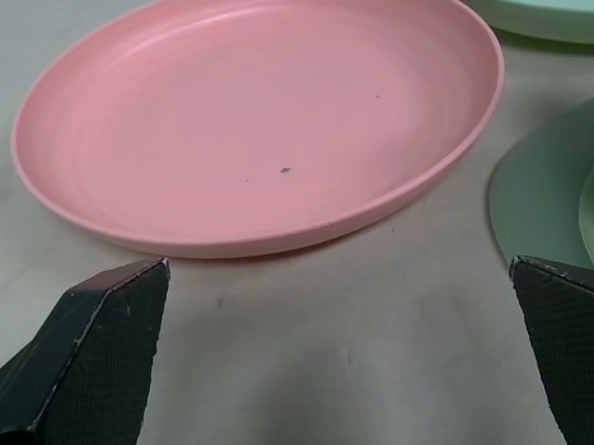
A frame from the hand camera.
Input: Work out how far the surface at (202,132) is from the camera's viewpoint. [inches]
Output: 8.6 in.
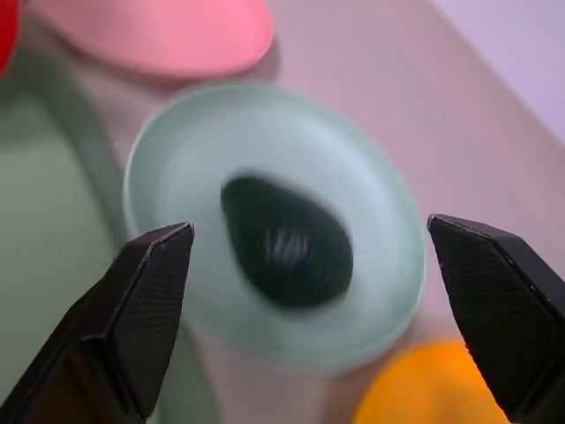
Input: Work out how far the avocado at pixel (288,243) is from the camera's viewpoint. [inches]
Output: 6.7 in.
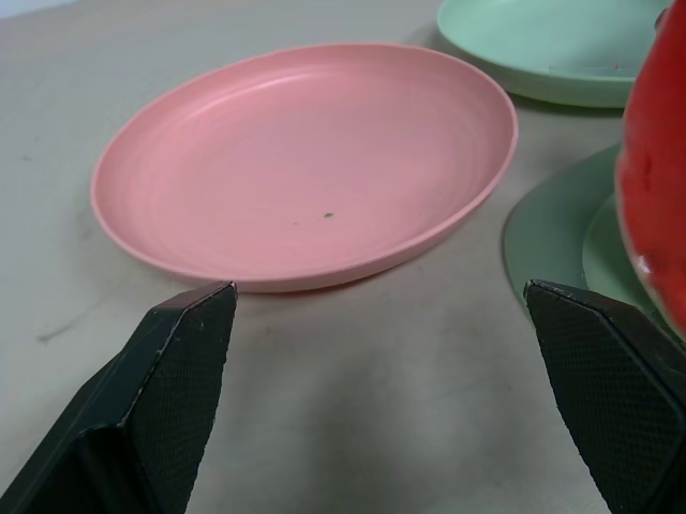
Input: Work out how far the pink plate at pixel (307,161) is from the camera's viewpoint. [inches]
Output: 8.7 in.
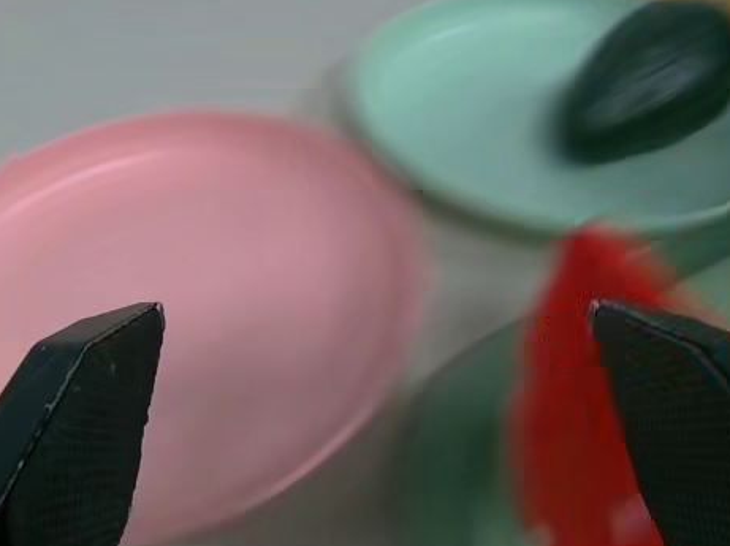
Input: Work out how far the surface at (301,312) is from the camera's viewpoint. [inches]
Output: 8.9 in.
